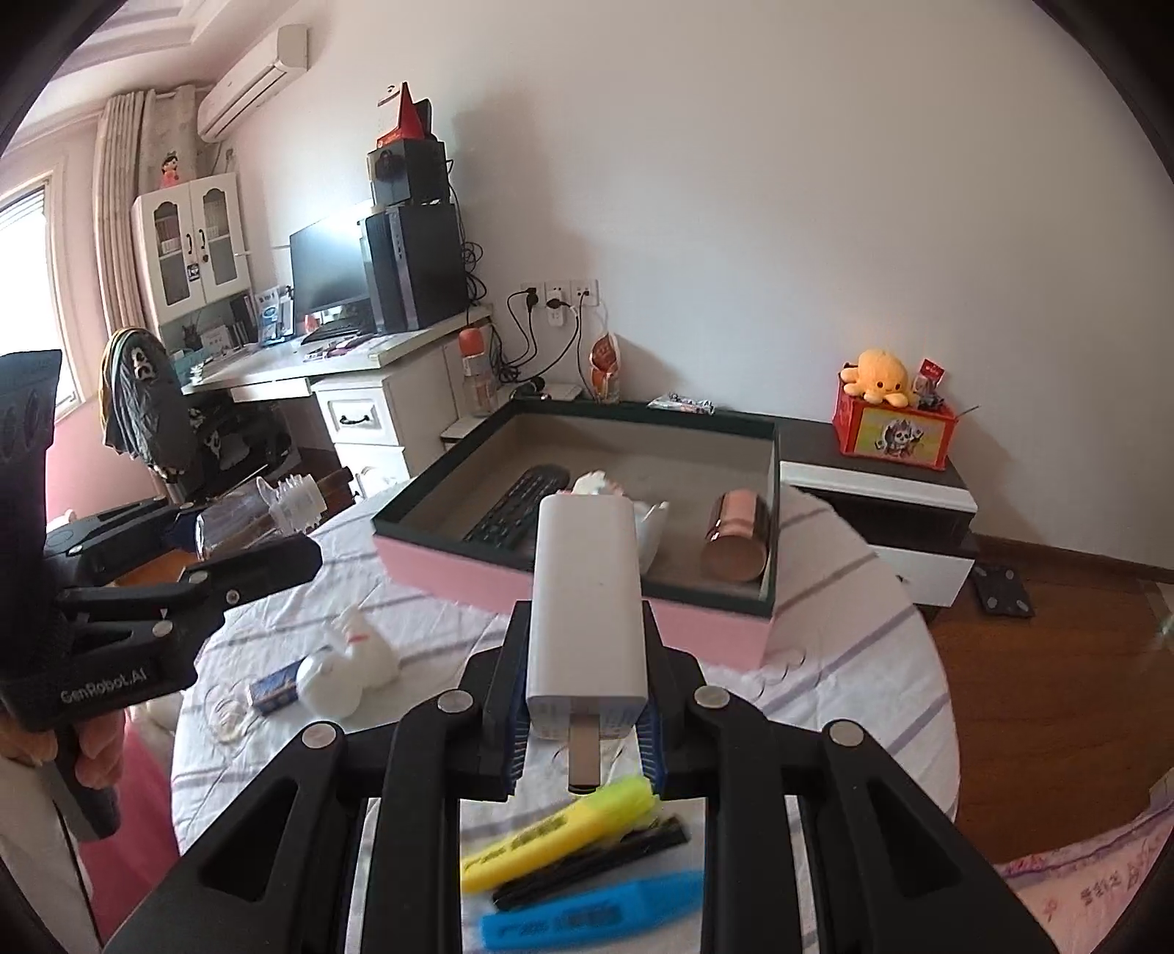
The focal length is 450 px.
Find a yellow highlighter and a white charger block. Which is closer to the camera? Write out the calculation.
Yellow highlighter: at (613, 809), depth ≈ 17.1 cm
White charger block: at (585, 667), depth ≈ 7.8 cm
Compare the depths: 7.8 < 17.1
Closer to the camera: white charger block
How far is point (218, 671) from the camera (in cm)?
25.3
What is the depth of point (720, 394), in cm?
129.9
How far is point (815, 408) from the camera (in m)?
1.207
